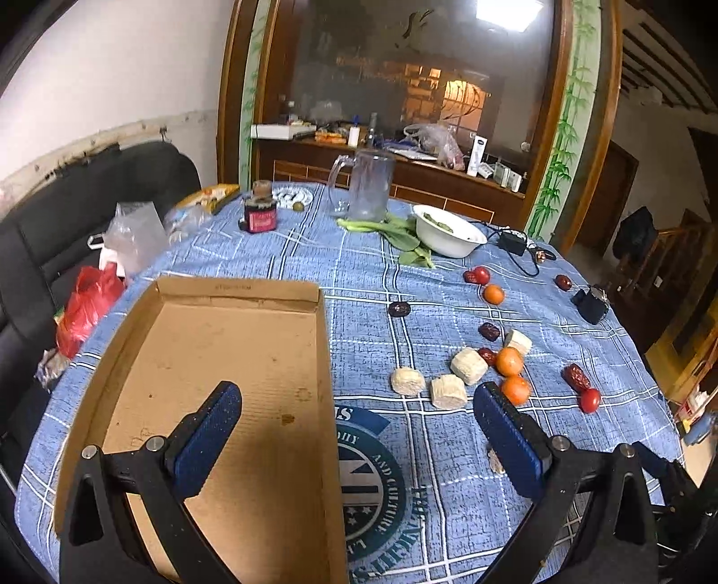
Prompt: What's the distance from my viewpoint to pixel 178,263 (centimeters)? A rough figure will do. Write numbers in words.
Response: Thirty-three centimetres

Prompt: For this image, determine the depth of pixel 221,193. Give it in centimeters. A rough figure will do. Write numbers in words.
Response: One hundred ten centimetres

Prompt: how far away is the shallow cardboard tray at 216,360 from the camera in this shot
Give it in centimeters. A rough figure will do. Write numbers in words.
Response: Twenty-four centimetres

